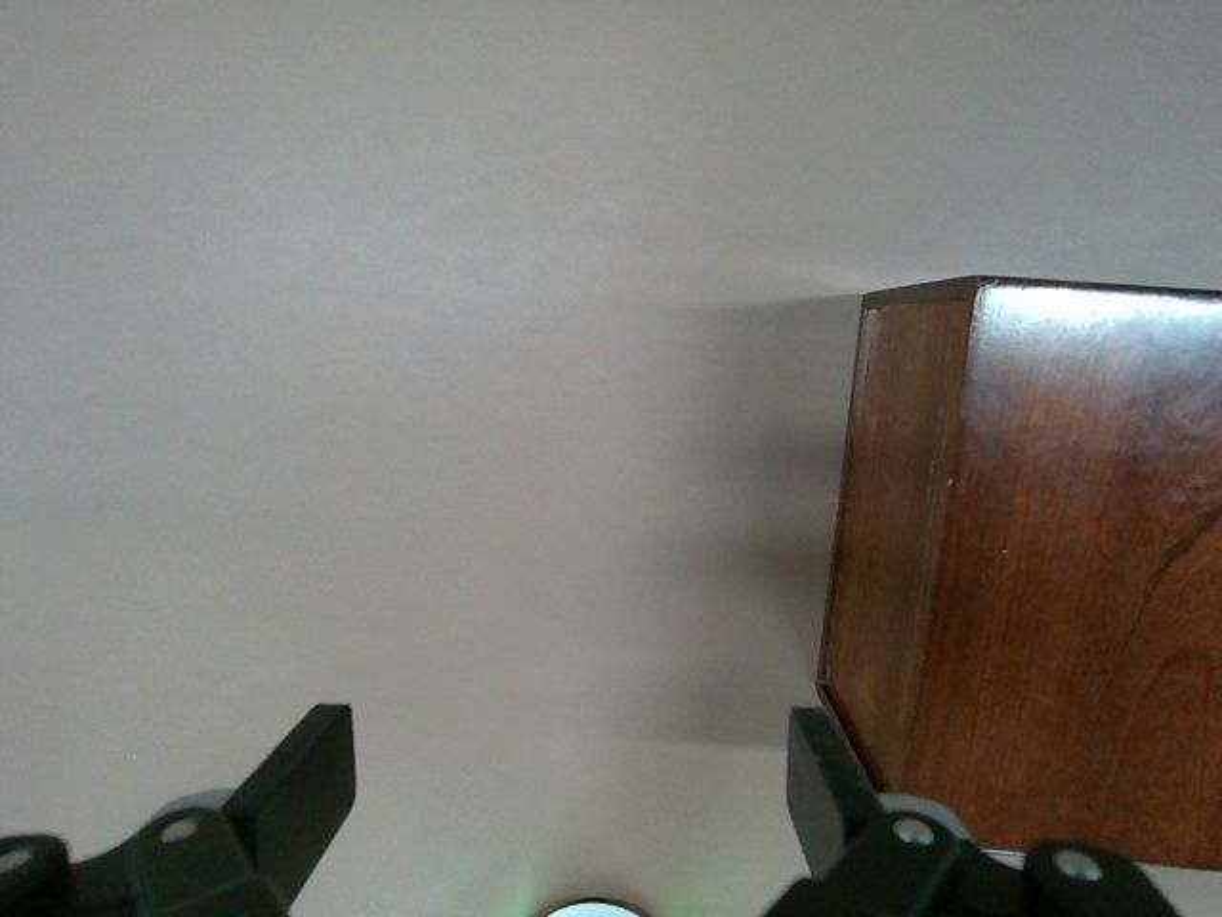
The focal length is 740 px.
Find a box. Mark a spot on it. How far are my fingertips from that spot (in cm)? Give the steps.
Where the fingertips would meet: pixel (570, 746), depth ≈ 16.4 cm
Box: pixel (1039, 574), depth ≈ 41.9 cm
Forward = object depth - fingertip depth = 41.9 - 16.4 = 25.5 cm
Right of the fingertips ≈ 25.1 cm
Down from the fingertips ≈ -0.1 cm
Total distance = √(forward² + right² + down²) = √(25.5² + 25.1² + (-0.1)²) = 35.8 cm
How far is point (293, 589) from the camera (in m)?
0.661
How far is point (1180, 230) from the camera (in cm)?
58.5
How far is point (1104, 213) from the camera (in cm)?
58.4
